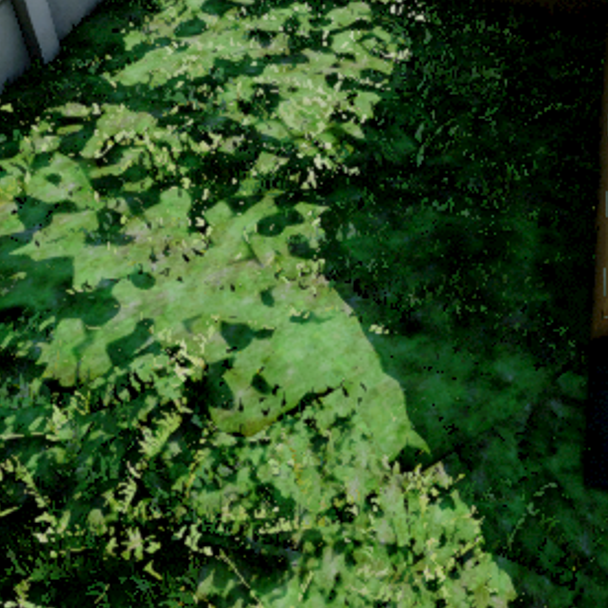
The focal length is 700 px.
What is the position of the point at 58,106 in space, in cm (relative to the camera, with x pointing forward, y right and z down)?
(817, -258, -216)

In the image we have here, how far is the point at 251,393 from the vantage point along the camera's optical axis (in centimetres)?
577

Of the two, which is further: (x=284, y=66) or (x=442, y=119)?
(x=284, y=66)

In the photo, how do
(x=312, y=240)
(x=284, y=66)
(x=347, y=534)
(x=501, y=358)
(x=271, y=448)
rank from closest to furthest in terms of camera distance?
(x=347, y=534), (x=271, y=448), (x=501, y=358), (x=312, y=240), (x=284, y=66)

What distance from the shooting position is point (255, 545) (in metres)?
5.05

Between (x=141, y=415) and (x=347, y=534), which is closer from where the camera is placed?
(x=347, y=534)

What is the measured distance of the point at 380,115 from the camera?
8.16 m

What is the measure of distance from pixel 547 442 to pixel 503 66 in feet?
17.9

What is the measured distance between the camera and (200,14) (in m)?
9.53

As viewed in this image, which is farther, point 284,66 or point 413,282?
point 284,66

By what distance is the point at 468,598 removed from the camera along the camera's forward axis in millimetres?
4740

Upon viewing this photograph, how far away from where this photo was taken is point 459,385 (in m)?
5.76

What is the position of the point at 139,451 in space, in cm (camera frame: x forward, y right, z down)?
(540, -113, 105)

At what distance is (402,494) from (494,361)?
1469mm

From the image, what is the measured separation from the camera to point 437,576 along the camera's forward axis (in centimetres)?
483

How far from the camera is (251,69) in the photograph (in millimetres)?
8729

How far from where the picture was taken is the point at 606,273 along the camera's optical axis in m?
5.95

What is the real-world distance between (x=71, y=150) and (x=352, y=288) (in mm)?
3360

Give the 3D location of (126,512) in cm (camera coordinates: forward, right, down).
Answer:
(524, -118, 145)

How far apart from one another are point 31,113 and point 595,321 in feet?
20.6

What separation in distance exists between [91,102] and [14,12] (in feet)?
3.92

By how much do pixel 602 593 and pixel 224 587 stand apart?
259 cm

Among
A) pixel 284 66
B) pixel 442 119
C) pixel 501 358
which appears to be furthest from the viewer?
pixel 284 66
